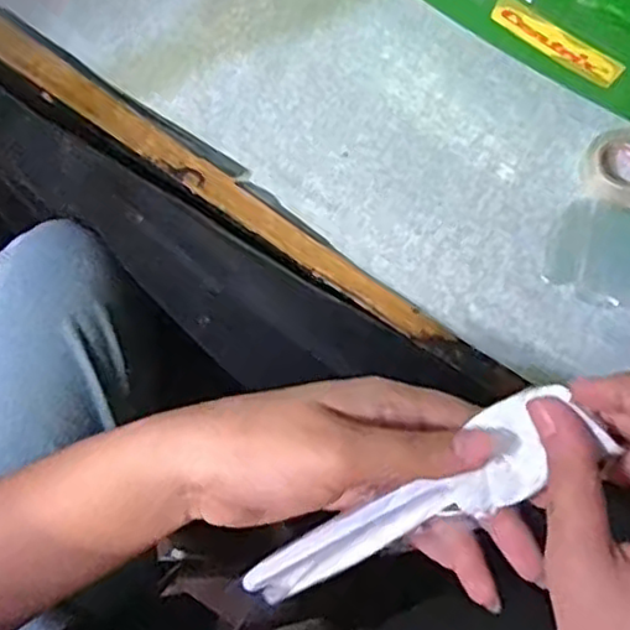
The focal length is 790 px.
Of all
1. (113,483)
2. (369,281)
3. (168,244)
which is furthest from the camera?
(168,244)

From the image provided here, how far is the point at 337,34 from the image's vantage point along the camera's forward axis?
1.527ft

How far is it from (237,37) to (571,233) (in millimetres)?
224

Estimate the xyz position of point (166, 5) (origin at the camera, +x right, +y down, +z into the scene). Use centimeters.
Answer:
(-9.1, -19.0, 47.1)

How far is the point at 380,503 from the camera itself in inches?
12.80

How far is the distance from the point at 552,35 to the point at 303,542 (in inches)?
10.98

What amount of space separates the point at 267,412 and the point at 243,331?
0.864 ft

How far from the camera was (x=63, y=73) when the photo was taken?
0.458 m

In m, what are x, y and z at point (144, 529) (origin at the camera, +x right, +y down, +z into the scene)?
(-0.070, 0.088, 0.328)

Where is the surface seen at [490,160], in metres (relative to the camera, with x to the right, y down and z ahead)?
(0.100, -0.088, 0.447)

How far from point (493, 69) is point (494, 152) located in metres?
0.053

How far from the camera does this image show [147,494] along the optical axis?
0.315 m

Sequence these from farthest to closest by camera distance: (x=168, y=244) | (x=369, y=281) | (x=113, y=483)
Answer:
1. (x=168, y=244)
2. (x=369, y=281)
3. (x=113, y=483)

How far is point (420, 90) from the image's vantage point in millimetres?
458

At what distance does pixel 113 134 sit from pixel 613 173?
28.5 centimetres

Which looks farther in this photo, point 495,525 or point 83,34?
point 83,34

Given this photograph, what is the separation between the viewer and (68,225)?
0.600m

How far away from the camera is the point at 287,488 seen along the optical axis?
0.300 metres

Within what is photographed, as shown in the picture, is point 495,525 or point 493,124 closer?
point 495,525

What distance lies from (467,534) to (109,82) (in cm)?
31.7

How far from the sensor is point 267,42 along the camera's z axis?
462 mm

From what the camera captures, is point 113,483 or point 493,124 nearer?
point 113,483

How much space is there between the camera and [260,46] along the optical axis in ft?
1.514
